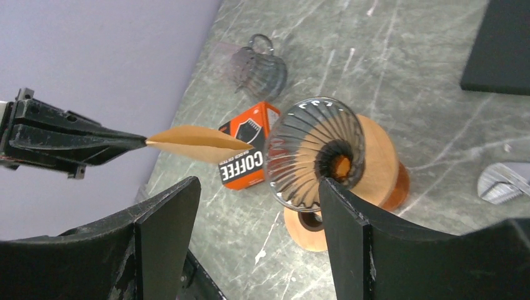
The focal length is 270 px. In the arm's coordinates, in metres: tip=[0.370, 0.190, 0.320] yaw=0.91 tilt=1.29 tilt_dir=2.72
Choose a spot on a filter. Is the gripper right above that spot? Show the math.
Filter: at (315, 146)
Spot straight below the gripper: (407, 217)
Gap right in the image ≈ -0.047 m
Gap up in the image ≈ 0.071 m
Image right, in the arm's axes = (cos(yaw), sin(yaw)) = (cos(0.91), sin(0.91)) = (0.614, 0.790)
Image up, in the arm's axes = (-sin(yaw), cos(yaw)) = (-0.790, 0.614)
Move = gap right · image right + gap up · image up = -0.047 · (0.614, 0.790) + 0.071 · (-0.790, 0.614) = (-0.085, 0.006) m
Target = tip + move = (0.370, 0.190) + (-0.085, 0.006) = (0.285, 0.196) m
Distance to move = √((-0.085)² + 0.006²) = 0.085 m
Lined up (within 0.02 m)? 0.085 ≥ 0.02, so no
